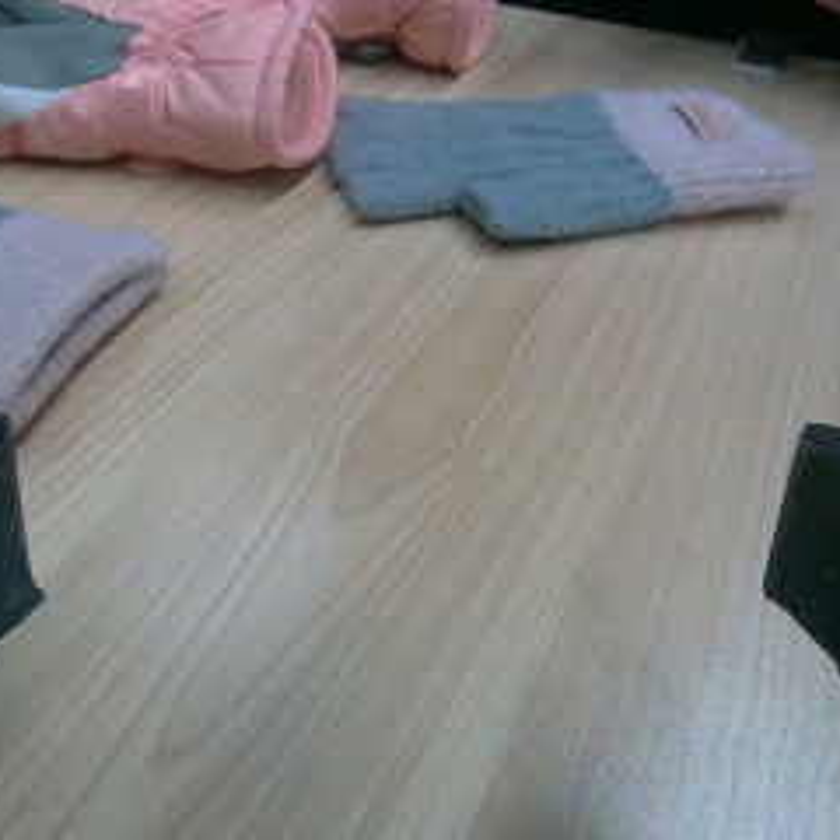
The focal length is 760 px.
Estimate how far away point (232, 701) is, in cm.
12.8
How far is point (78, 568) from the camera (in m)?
0.148
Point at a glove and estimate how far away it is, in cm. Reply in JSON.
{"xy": [575, 166], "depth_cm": 25.5}
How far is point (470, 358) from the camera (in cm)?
19.7
